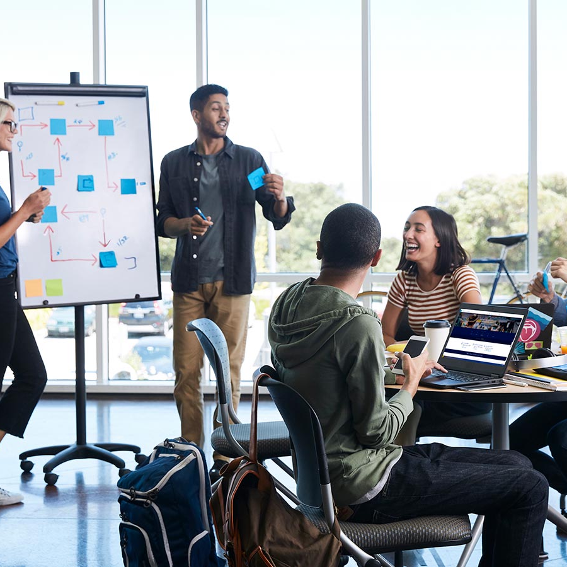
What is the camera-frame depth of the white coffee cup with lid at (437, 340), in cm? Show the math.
Edge pixels: (434, 319), (436, 362)
Real span across the line of sight ≈ 14.1 cm
Span in pixels = sqrt((436 - 434)^2 + (362 - 319)^2) = 43 px
Focal length ≈ 900 px
Depth = focal length * real span / span in pixels = 900 * 14.1 / 43 = 295.1 cm
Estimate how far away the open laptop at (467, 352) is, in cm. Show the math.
Edge pixels: (420, 384), (527, 309)
Real span across the line of sight ≈ 40.8 cm
Span in pixels = sqrt((527 - 420)^2 + (384 - 309)^2) = 131 px
Depth = focal length * real span / span in pixels = 900 * 40.8 / 131 = 280.3 cm
